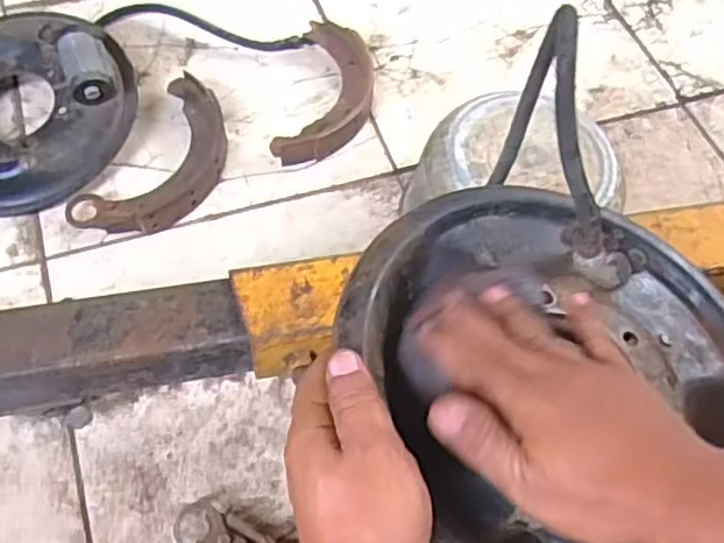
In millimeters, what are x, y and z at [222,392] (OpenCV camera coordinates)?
(-135, 117, 714)

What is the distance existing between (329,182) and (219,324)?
319mm

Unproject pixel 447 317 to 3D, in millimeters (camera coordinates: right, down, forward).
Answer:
(47, 25, 407)

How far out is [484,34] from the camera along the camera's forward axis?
3.194 ft

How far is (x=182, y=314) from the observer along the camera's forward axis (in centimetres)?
57.9

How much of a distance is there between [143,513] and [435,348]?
0.391m

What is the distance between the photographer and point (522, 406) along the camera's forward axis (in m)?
0.351

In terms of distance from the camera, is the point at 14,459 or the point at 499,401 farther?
the point at 14,459

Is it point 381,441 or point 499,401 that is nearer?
point 381,441

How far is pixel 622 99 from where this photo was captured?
0.937m

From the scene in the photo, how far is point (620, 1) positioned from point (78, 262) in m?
0.799

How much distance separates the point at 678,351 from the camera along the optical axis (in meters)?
0.453

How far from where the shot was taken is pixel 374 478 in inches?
12.48

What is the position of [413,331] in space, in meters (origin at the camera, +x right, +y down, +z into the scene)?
(0.029, 0.033, 0.410)

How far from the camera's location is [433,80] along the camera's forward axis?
0.928m

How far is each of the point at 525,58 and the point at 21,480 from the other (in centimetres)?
74.9

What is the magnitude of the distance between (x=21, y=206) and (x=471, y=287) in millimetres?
572

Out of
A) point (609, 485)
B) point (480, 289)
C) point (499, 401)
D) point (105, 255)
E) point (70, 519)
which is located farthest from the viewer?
point (105, 255)

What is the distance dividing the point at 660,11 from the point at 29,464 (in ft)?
3.174

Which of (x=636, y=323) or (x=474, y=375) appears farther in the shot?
(x=636, y=323)

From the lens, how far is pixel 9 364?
1.789ft

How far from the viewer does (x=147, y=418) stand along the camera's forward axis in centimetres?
69.8

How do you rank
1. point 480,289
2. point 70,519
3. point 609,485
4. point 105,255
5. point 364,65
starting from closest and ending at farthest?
point 609,485 → point 480,289 → point 70,519 → point 105,255 → point 364,65
